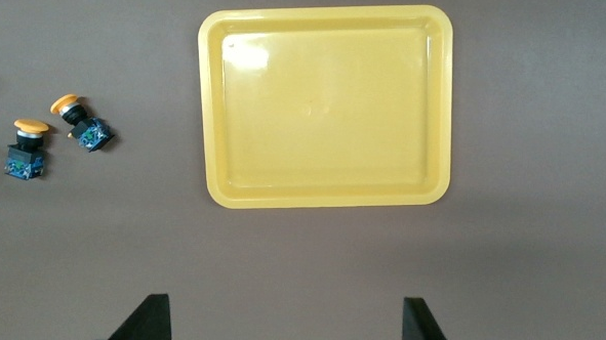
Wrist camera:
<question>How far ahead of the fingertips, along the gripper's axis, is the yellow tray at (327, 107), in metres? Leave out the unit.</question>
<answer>0.406</answer>
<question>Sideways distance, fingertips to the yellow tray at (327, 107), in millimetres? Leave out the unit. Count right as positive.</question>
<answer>30</answer>
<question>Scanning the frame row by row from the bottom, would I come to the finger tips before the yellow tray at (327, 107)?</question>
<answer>yes</answer>
